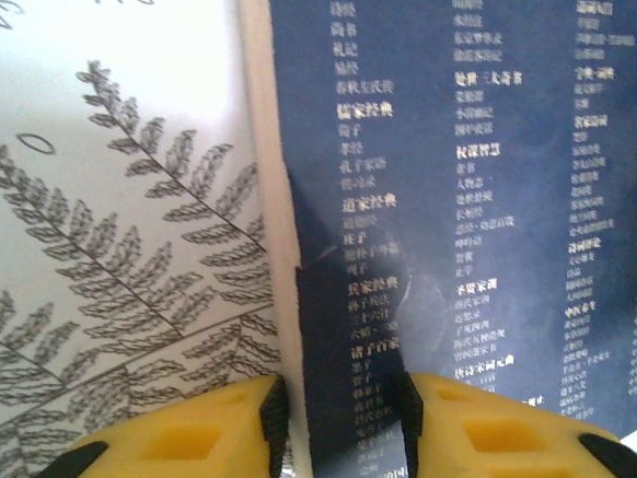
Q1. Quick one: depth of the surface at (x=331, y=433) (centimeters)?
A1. about 8.9 cm

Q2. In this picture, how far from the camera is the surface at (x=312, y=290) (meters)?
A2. about 0.082 m

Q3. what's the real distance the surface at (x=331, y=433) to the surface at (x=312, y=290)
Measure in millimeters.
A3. about 32 mm

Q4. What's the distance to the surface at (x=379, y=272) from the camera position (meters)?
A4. about 0.086 m

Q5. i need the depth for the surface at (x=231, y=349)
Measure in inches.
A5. about 3.5 in

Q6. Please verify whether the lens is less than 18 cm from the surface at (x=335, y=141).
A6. yes

